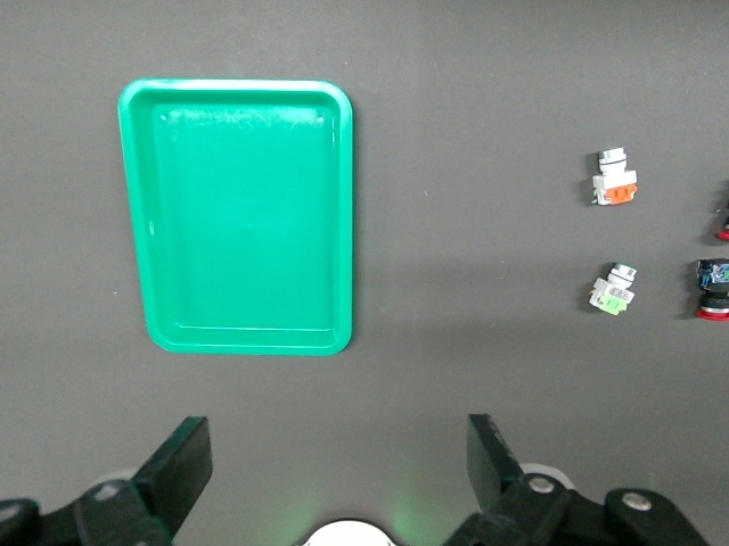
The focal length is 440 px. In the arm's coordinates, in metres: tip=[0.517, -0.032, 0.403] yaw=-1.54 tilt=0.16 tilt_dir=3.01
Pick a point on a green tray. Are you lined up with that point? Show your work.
Green tray: at (239, 164)
Where the gripper would land: (367, 247)
Offset right in the image ~ -0.152 m
Offset up in the image ~ 0.106 m
Image right, in the arm's axes = (cos(yaw), sin(yaw)) = (cos(-1.54), sin(-1.54)) = (0.031, -1.000)
Image up, in the arm's axes = (-sin(yaw), cos(yaw)) = (1.000, 0.031)
Move = offset right * image right + offset up * image up = -0.152 * (0.031, -1.000) + 0.106 * (1.000, 0.031) = (0.101, 0.155) m
Target = tip + move = (0.517, -0.032) + (0.101, 0.155) = (0.618, 0.123) m
Distance to move = sqrt(0.101**2 + 0.155**2) = 0.185 m
Lined up (within 0.02 m)? 0.185 >= 0.02, so no
